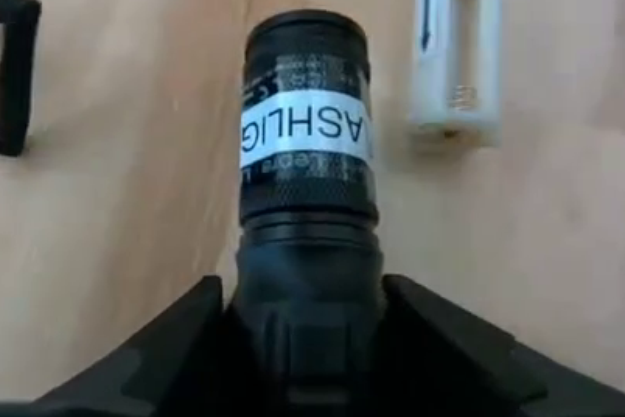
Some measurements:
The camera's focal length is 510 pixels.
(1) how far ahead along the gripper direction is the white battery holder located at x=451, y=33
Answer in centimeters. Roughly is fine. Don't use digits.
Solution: four centimetres
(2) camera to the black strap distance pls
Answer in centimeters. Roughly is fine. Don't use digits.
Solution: twelve centimetres
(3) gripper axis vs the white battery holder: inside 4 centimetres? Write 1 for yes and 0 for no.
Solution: 0
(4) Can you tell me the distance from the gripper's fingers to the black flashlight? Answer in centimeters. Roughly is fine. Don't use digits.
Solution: four centimetres
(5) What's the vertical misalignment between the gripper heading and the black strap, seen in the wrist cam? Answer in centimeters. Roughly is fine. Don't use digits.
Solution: up five centimetres
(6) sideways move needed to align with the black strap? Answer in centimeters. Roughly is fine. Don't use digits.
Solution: left seven centimetres
